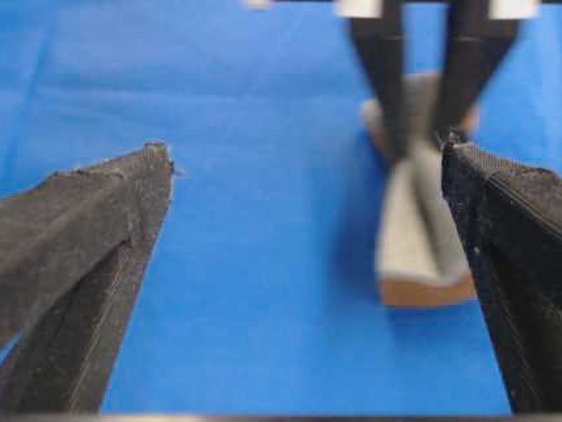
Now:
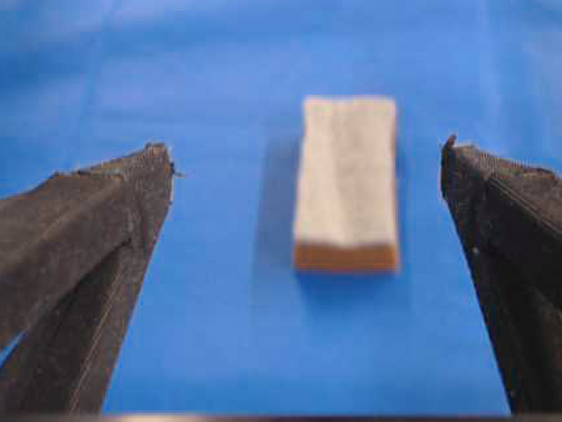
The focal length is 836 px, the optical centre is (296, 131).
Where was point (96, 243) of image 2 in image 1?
on the gripper
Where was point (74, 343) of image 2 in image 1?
on the gripper
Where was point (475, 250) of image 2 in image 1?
on the gripper
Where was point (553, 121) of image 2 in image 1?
out of view
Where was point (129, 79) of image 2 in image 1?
[90, 27]
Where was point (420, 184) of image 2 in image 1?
hidden
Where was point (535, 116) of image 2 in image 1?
out of view
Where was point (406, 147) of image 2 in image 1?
hidden
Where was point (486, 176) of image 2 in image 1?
on the gripper
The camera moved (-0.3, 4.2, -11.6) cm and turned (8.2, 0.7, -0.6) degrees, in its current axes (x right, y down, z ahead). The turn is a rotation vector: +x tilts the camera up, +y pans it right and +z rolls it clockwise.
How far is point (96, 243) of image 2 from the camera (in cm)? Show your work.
Same point in image 1: it moves with the camera, so can't triangulate
Depth: about 12.6 cm
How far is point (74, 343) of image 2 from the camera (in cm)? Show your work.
Same point in image 1: it moves with the camera, so can't triangulate
Depth: about 13.0 cm
